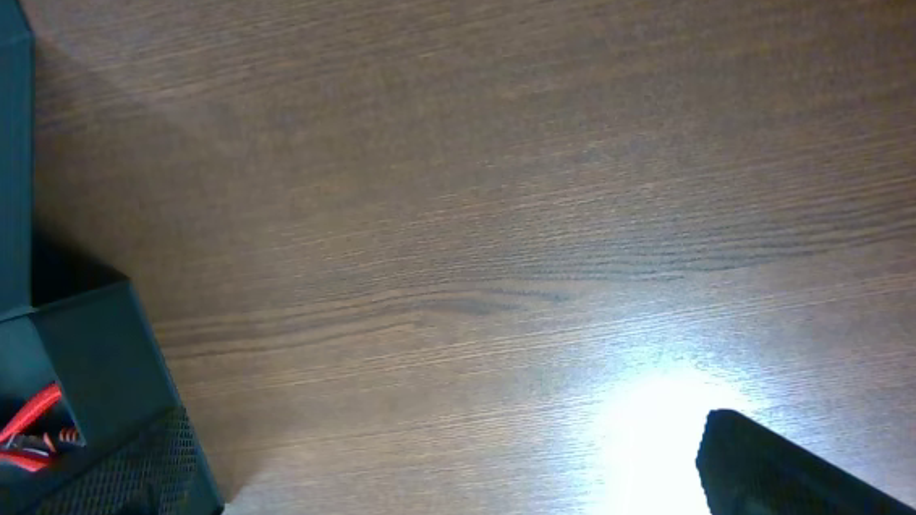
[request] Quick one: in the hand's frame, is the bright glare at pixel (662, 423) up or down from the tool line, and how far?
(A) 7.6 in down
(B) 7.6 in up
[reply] A
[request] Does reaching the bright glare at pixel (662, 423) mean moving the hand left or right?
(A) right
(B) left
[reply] A
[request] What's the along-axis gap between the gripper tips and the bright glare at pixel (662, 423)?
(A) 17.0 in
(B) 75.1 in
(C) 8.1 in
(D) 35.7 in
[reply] C
